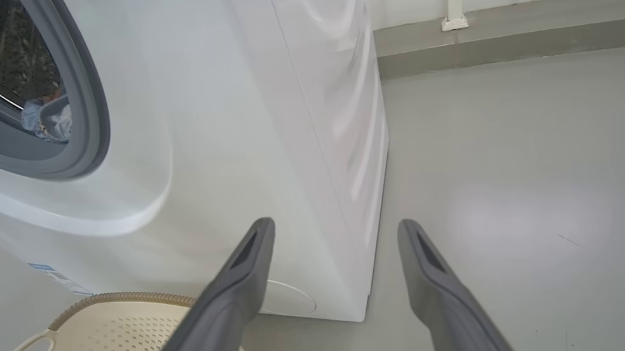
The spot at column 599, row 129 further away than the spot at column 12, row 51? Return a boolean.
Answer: true
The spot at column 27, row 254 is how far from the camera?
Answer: Its depth is about 48.6 centimeters.
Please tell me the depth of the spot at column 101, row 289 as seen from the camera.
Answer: 52.5 centimeters.
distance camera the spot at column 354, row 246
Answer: 36.3 centimeters from the camera.
